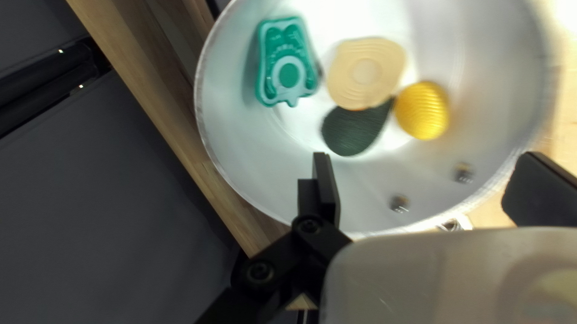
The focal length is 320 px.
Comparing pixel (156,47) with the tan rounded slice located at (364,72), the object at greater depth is pixel (156,47).
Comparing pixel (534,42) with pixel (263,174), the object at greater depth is pixel (263,174).
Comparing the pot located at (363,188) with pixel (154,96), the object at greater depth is pixel (154,96).
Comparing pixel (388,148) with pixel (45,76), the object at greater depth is pixel (45,76).
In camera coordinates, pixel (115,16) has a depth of 32.8 cm.
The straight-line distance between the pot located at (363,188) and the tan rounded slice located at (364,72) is 9.3 cm.
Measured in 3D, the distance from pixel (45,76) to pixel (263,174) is 29.8 cm.
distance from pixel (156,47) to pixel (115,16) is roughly 4.7 cm
